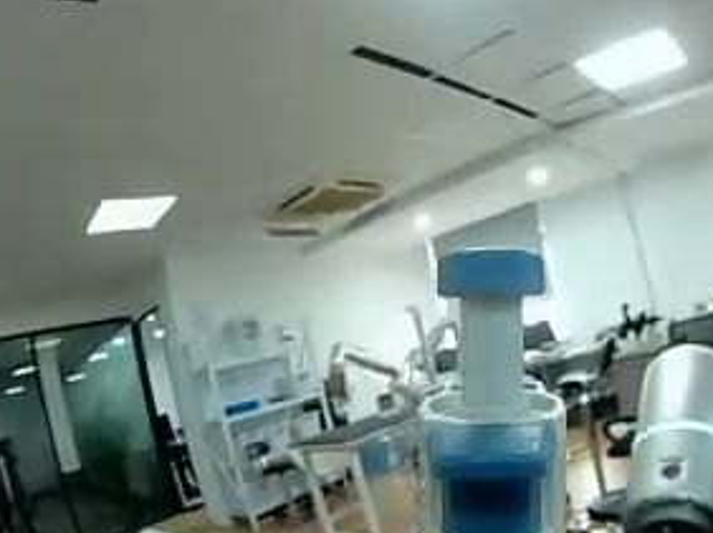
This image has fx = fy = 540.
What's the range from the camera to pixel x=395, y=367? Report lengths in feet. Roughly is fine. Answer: 10 feet
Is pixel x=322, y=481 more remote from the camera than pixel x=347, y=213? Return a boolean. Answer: false
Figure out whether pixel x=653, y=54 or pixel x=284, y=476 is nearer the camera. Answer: pixel x=653, y=54
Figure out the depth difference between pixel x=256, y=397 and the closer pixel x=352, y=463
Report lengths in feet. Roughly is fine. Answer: 6 feet
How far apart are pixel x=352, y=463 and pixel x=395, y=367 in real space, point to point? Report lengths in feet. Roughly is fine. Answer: 2 feet
